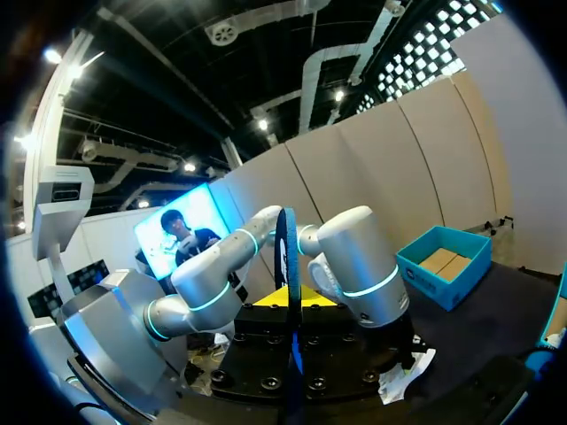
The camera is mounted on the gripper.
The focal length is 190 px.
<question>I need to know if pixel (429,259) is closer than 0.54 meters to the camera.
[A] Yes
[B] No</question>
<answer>[B] No</answer>
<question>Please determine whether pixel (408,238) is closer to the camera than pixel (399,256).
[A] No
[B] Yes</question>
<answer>[A] No</answer>
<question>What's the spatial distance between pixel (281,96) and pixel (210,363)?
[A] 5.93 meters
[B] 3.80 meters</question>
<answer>[A] 5.93 meters</answer>
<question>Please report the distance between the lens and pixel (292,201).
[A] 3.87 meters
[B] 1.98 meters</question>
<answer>[B] 1.98 meters</answer>
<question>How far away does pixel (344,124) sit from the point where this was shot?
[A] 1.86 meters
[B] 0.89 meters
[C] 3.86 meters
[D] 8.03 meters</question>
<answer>[A] 1.86 meters</answer>
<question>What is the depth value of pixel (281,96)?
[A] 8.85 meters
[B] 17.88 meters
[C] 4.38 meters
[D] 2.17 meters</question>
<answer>[C] 4.38 meters</answer>
